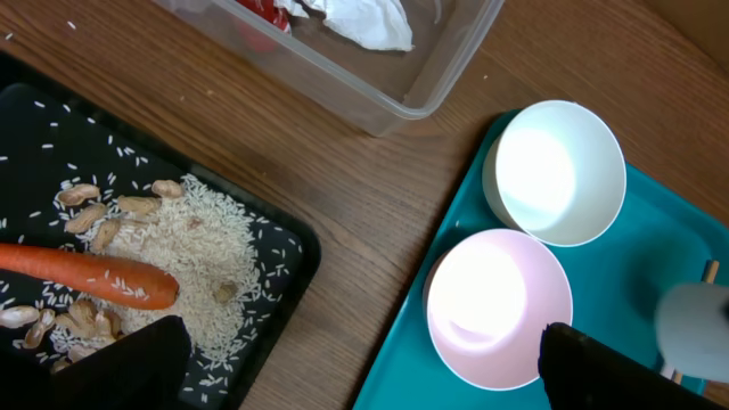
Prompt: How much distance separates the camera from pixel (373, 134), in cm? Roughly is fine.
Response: 32

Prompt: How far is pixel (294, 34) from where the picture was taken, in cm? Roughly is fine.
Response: 31

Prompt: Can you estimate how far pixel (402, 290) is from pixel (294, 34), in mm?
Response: 237

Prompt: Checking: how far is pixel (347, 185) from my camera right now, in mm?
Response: 314

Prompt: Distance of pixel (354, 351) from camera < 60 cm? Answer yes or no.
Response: yes

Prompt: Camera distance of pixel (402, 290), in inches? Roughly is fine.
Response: 12

